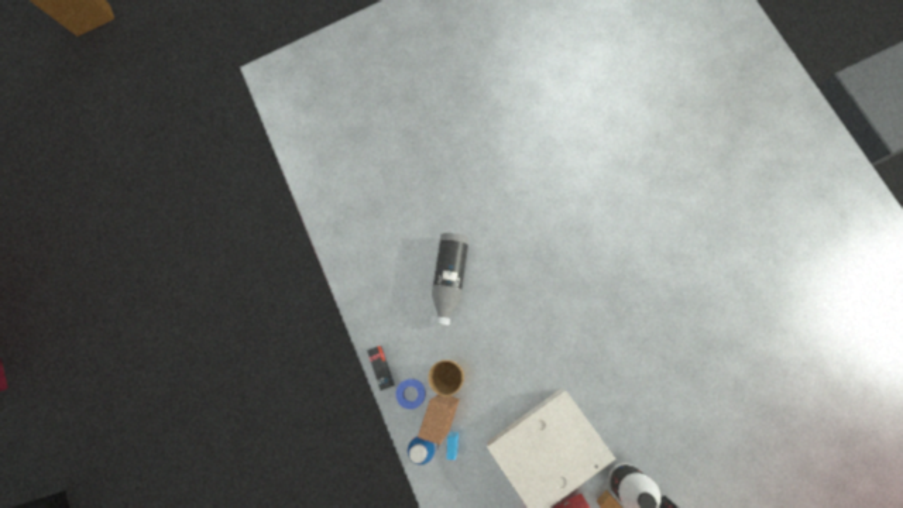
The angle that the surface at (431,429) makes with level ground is 0 deg.
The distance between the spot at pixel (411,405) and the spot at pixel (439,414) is 7.3 in.
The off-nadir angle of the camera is 12 deg.
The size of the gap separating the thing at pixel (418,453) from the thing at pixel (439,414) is 0.5 in.
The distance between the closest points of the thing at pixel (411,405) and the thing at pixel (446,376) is 1.3 in.
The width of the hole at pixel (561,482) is 0.9 in.
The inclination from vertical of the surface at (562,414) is 90 deg.
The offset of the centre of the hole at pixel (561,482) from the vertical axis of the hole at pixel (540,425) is 4.3 in.
